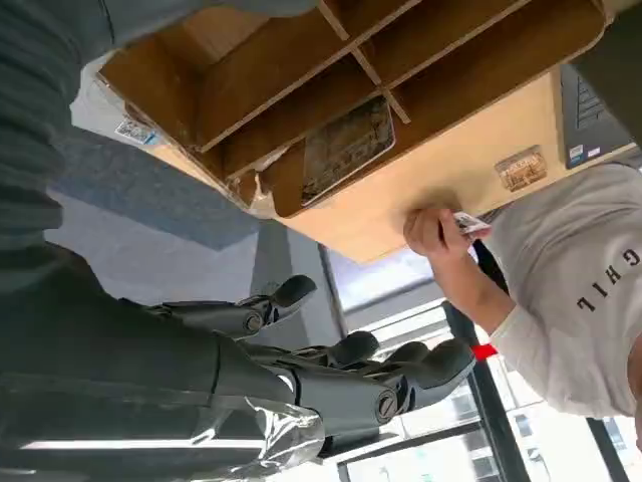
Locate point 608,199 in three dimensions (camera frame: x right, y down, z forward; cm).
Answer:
(56.8, -8.3, 81.1)

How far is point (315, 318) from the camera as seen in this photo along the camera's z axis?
4.673 ft

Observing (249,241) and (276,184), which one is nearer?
(276,184)

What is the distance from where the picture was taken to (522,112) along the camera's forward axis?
1.429ft

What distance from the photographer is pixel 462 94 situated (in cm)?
21.2

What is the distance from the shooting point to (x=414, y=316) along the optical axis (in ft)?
12.680

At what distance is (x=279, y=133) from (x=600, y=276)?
31.74 inches

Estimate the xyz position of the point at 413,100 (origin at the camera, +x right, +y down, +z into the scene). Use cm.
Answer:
(4.9, -7.4, 22.7)

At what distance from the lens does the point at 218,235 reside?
6.841ft

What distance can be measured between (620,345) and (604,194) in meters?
0.292

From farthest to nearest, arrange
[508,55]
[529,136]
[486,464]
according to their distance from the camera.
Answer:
1. [486,464]
2. [529,136]
3. [508,55]

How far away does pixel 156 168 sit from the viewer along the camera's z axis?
61.82 inches

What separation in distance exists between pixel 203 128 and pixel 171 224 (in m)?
1.771

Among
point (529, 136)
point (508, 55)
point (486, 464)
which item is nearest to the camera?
point (508, 55)

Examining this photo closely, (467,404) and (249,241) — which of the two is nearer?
(249,241)

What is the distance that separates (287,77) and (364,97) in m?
0.038

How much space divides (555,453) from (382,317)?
63.37 inches

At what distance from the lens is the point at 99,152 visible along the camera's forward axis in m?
1.456

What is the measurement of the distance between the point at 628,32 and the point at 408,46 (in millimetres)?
205

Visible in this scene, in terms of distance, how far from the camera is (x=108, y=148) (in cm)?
144.3

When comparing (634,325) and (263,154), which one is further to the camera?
(634,325)

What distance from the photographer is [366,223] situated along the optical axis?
0.603 m

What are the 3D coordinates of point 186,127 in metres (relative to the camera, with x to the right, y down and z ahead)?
(-0.070, -0.060, 0.234)
